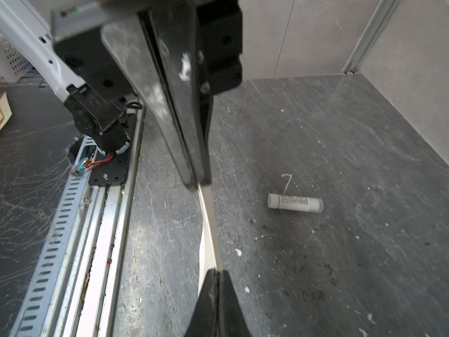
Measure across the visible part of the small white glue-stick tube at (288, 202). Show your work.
Physical span ≈ 10.3 cm
Edges: (267, 200), (323, 206)
Span in pixels = √((323 − 267)² + (206 − 200)²) = 56 px
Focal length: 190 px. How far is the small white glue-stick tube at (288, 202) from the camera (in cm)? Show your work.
Distance from the camera = focal length × physical span / span in pixels = 190 × 10.3 / 56 = 34.9 cm
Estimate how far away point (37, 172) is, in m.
0.40
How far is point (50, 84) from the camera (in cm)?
30.1
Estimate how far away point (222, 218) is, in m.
0.35
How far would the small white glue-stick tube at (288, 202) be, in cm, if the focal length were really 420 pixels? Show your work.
Distance from the camera = focal length × physical span / span in pixels = 420 × 10.3 / 56 = 77.2 cm
